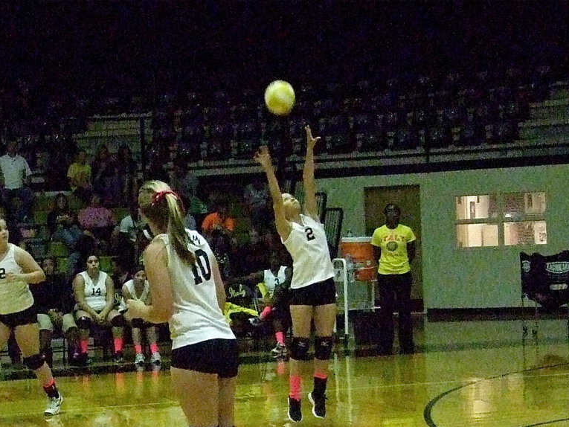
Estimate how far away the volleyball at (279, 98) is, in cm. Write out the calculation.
Opposite edges: (279, 80), (279, 115)
True span: about 32.4 cm
Span in pixels = 115 - 80 = 35 px
Focal length: about 1200 px
Distance from the camera = focal length * true span / span in pixels = 1200 * 32.4 / 35 = 1110.9 cm
